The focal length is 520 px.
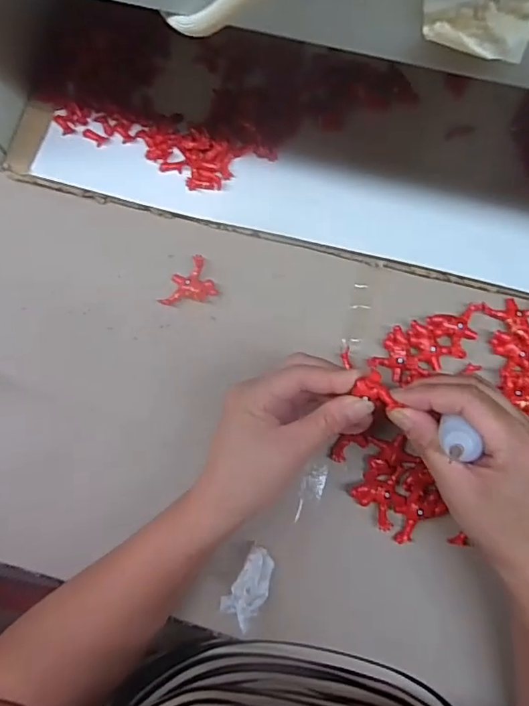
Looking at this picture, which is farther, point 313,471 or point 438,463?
point 313,471

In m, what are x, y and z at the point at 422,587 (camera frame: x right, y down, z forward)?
(0.118, 0.175, 0.386)

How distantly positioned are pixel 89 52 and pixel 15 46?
5.9cm

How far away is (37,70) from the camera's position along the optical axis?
1.451 ft

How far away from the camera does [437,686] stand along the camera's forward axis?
0.38 metres

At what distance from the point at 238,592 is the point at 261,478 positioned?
109mm

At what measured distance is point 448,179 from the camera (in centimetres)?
43.6

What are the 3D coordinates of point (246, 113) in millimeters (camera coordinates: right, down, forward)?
(-15, -204, 442)

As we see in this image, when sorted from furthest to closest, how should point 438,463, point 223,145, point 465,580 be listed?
1. point 223,145
2. point 465,580
3. point 438,463

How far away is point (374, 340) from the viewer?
41.9cm

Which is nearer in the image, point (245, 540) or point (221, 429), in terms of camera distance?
point (221, 429)

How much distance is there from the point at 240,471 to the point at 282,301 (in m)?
0.16

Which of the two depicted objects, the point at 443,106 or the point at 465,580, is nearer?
the point at 465,580

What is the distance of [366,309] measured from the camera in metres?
0.43

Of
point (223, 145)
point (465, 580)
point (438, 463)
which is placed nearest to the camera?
point (438, 463)

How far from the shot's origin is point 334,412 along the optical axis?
31.9 cm

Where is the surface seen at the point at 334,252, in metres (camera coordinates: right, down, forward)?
(0.058, -0.083, 0.428)

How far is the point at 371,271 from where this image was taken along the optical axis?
1.397 ft

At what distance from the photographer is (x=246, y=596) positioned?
1.203 ft

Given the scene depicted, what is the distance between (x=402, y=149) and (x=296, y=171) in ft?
0.29

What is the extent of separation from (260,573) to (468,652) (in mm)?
162

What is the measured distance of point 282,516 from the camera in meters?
0.40

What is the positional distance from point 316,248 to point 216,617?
29.6 cm
